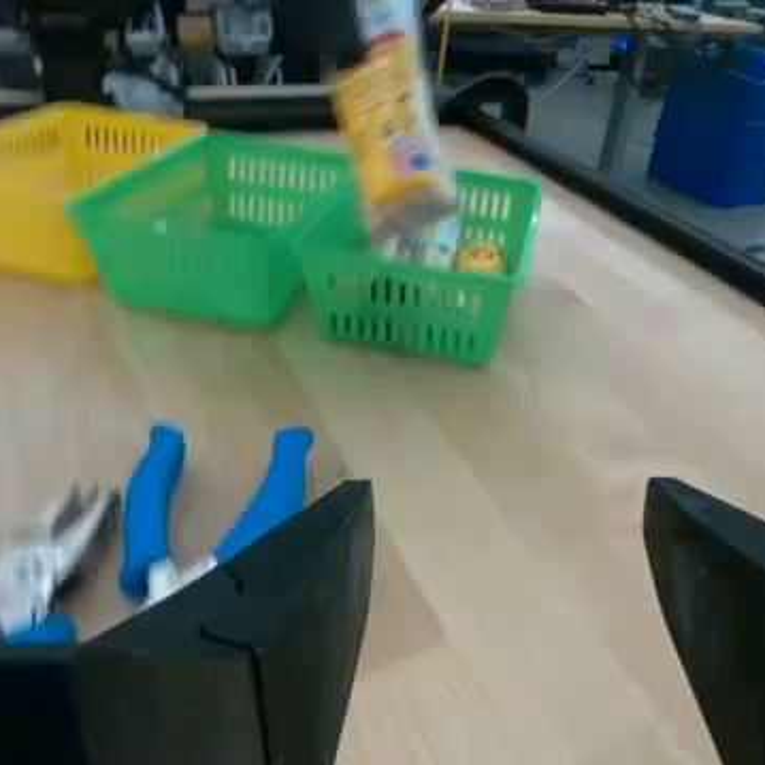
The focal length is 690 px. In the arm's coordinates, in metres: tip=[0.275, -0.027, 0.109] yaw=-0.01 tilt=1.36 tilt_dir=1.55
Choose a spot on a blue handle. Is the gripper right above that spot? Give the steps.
Blue handle: pixel (152, 486)
Going straight down, the gripper lands: below the image
Gap right in the image ≈ -0.110 m
Gap up in the image ≈ 0.105 m
Image right, in the arm's axes = (cos(yaw), sin(yaw)) = (cos(-0.01), sin(-0.01)) = (1.000, -0.010)
Image up, in the arm's axes = (-sin(yaw), cos(yaw)) = (0.010, 1.000)
Move = gap right · image right + gap up · image up = -0.110 · (1.000, -0.010) + 0.105 · (0.010, 1.000) = (-0.109, 0.106) m
Target = tip + move = (0.275, -0.027) + (-0.109, 0.106) = (0.166, 0.079) m
Length of the move = √((-0.109)² + 0.106²) = 0.152 m
Lined up (within 0.02 m)? 0.152 ≥ 0.02, so no
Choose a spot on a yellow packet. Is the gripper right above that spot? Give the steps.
Yellow packet: pixel (384, 103)
Going straight down, the gripper lands: below the image
Gap right in the image ≈ -0.034 m
Gap up in the image ≈ 0.183 m
Image right, in the arm's axes = (cos(yaw), sin(yaw)) = (cos(-0.01), sin(-0.01)) = (1.000, -0.010)
Image up, in the arm's axes = (-sin(yaw), cos(yaw)) = (0.010, 1.000)
Move = gap right · image right + gap up · image up = -0.034 · (1.000, -0.010) + 0.183 · (0.010, 1.000) = (-0.032, 0.183) m
Target = tip + move = (0.275, -0.027) + (-0.032, 0.183) = (0.243, 0.156) m
Length of the move = √((-0.032)² + 0.183²) = 0.186 m
Lined up (within 0.02 m)? 0.186 ≥ 0.02, so no
